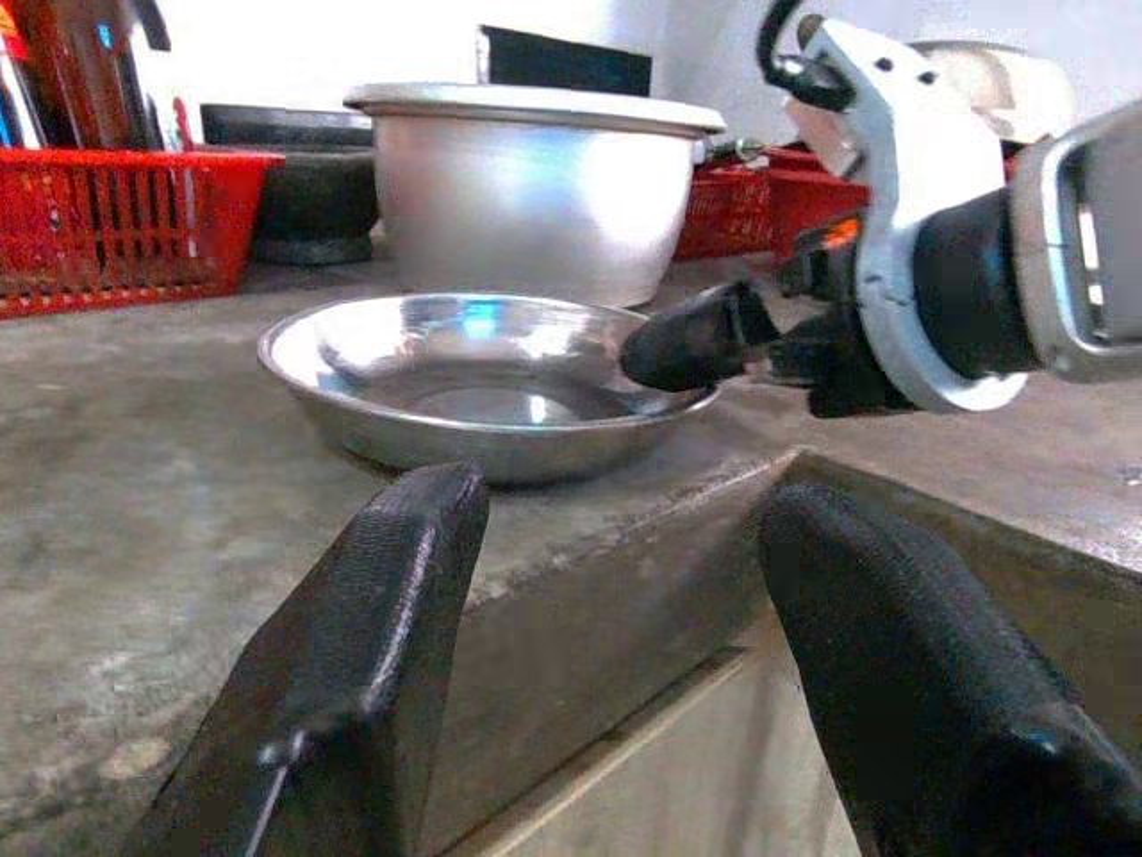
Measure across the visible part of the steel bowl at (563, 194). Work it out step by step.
Physical size ~ 19.3 cm
Edge pixels: (376, 176), (684, 207)
Apparent size = sqrt((684 - 376)**2 + (207 - 176)**2) = 310 px
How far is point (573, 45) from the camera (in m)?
0.843
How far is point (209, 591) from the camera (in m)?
0.171
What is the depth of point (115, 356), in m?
0.335
